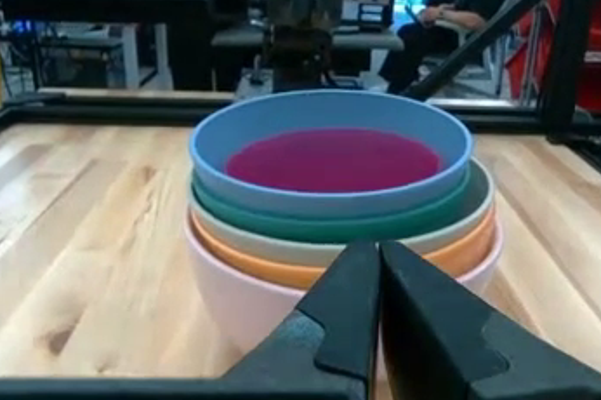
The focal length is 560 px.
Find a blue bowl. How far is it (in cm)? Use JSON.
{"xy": [277, 115], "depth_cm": 36.1}
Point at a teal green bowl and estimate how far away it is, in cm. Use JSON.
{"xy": [422, 220], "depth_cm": 26.2}
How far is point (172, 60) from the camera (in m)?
1.064
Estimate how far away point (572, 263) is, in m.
0.461
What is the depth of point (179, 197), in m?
0.551
